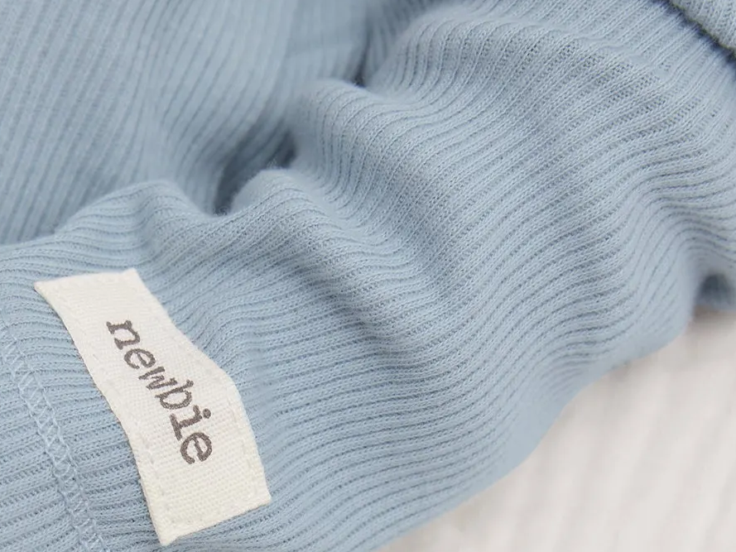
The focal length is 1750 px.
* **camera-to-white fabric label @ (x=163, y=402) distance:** 9.0 inches.
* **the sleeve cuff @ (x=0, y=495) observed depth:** 8.7 inches.
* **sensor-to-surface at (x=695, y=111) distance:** 9.7 inches.
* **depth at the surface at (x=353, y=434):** 9.6 inches.
